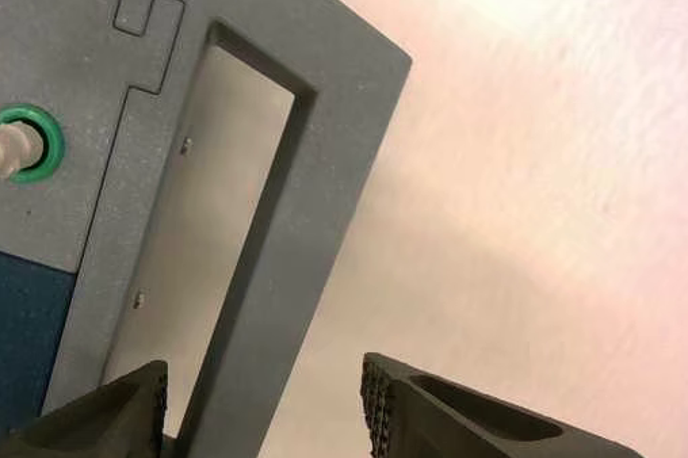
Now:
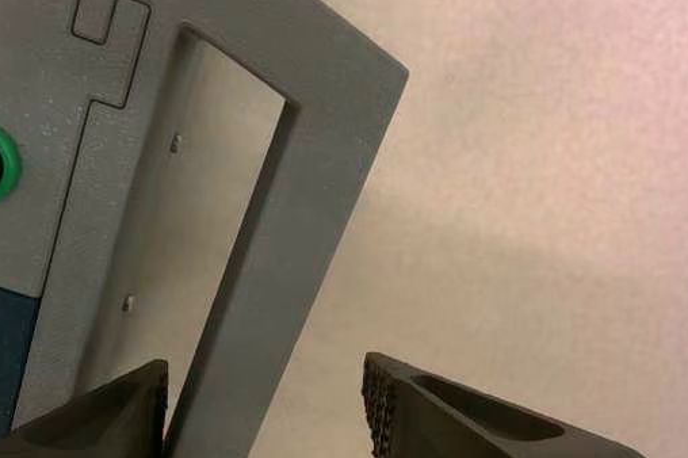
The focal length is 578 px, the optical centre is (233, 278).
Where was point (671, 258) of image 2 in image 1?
out of view
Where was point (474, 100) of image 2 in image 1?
out of view
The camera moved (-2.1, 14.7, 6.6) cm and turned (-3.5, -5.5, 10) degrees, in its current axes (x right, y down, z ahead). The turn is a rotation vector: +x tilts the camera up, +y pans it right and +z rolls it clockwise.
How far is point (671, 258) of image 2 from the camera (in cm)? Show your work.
In image 1: out of view, so can't triangulate
Depth: about 18.8 cm
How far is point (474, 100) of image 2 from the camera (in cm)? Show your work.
In image 1: out of view, so can't triangulate
Depth: about 17.3 cm
